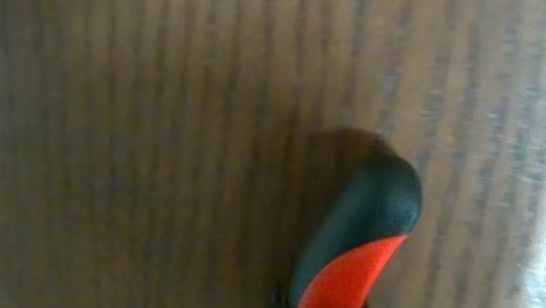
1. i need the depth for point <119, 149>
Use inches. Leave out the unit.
3.8
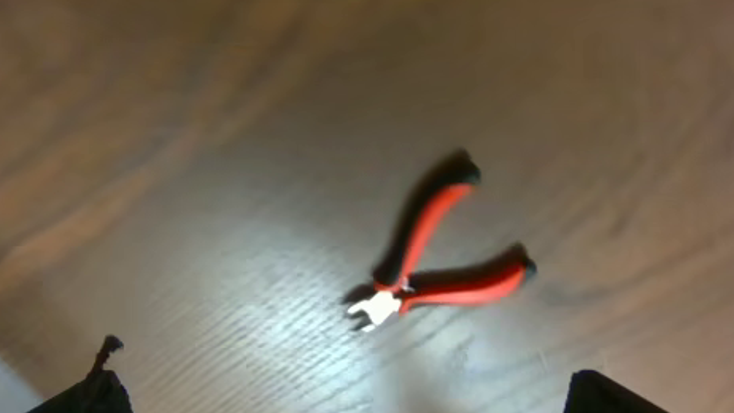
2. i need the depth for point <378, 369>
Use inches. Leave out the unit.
12.1
